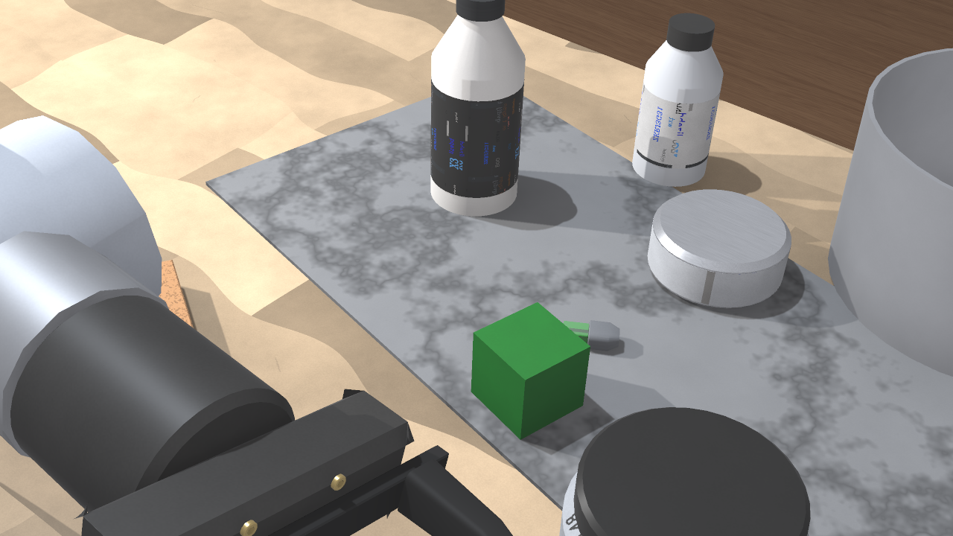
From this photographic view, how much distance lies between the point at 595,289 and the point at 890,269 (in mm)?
172

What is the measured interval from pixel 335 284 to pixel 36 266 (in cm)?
33.6

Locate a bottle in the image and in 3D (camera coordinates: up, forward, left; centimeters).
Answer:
(476, 112), at (9.7, 70.2, 0.0)

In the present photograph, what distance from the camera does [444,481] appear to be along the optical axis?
13.77 inches

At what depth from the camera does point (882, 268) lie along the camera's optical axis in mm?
647

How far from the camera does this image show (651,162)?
0.78 m

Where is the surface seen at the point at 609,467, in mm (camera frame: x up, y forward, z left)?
(-70, 398, -47)

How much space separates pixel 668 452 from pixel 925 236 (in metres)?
0.28

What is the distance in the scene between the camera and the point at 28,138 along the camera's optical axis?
398 millimetres

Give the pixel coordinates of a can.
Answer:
(718, 249)

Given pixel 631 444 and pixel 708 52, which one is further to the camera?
pixel 708 52

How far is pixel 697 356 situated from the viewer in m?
0.65

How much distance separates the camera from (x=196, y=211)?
75.1 centimetres

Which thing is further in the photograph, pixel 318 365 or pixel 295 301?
pixel 295 301

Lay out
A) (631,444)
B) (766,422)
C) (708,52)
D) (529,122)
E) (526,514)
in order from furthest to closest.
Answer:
(529,122)
(708,52)
(766,422)
(526,514)
(631,444)

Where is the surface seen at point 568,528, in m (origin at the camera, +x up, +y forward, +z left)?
(-0.093, 0.399, -0.033)

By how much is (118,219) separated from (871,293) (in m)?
0.45

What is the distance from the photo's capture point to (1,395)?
1.123 feet

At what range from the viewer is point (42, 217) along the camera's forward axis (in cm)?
37.9
